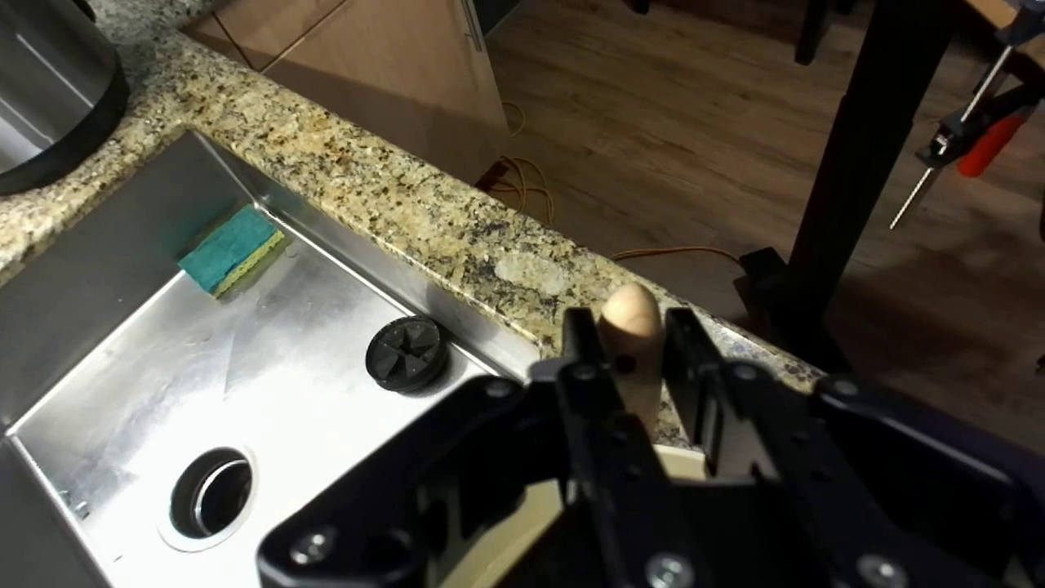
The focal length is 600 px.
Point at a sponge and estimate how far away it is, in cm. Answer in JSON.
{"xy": [233, 250], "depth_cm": 73.6}
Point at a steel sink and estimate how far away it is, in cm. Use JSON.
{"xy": [310, 350], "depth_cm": 67.6}
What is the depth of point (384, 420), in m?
0.62
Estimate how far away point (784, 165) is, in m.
1.52
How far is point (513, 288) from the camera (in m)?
0.47
